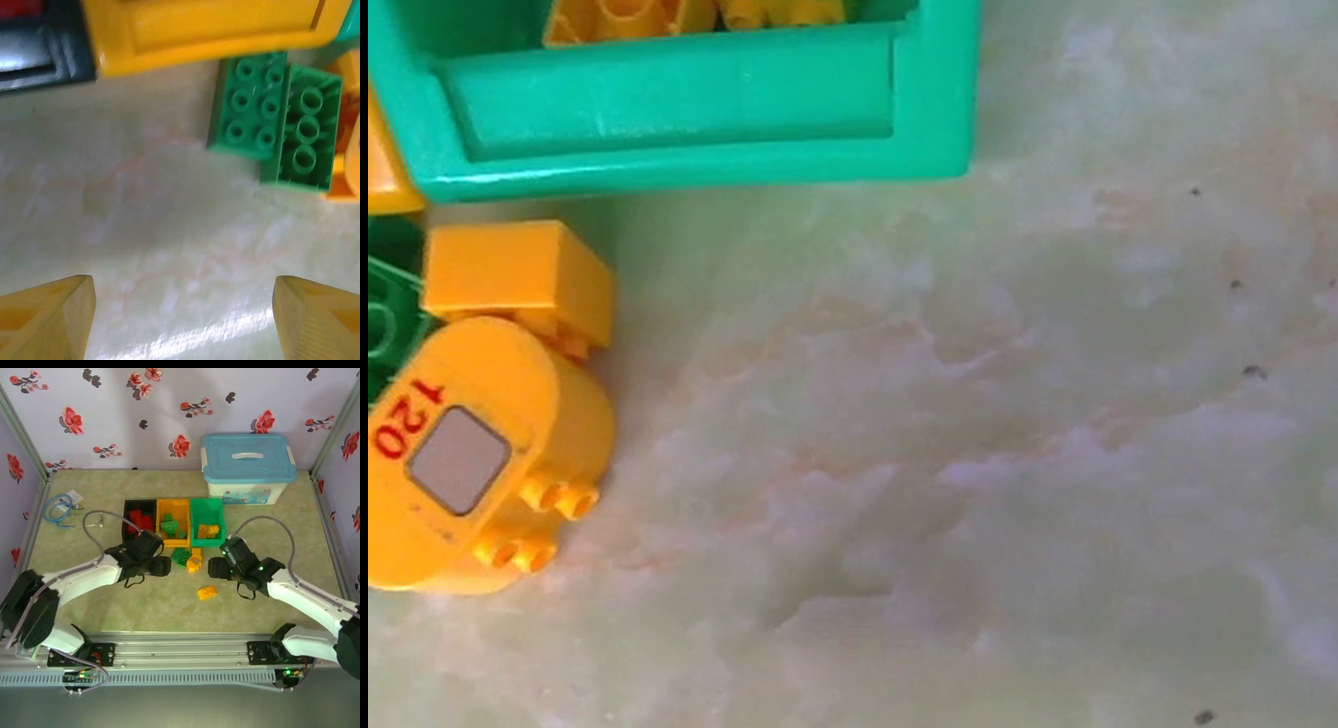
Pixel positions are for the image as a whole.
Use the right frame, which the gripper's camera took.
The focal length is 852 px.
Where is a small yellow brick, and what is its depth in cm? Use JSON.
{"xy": [519, 273], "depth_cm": 18.1}
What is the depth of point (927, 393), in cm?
19.0
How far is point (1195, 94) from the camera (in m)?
0.186
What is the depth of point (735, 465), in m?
0.197
